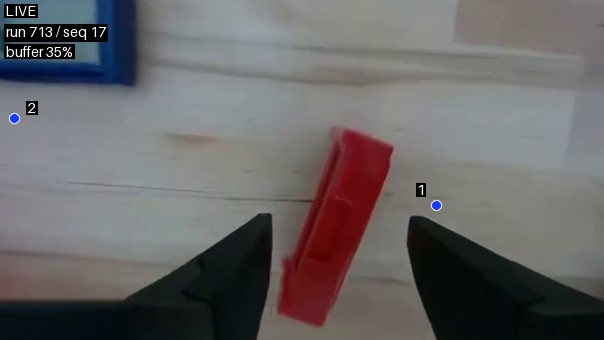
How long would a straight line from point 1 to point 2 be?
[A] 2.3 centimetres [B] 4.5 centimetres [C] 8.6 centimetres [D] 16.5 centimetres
D
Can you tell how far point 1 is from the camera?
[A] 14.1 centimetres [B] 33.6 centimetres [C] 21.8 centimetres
A
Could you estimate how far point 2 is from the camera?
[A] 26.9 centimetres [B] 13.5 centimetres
B
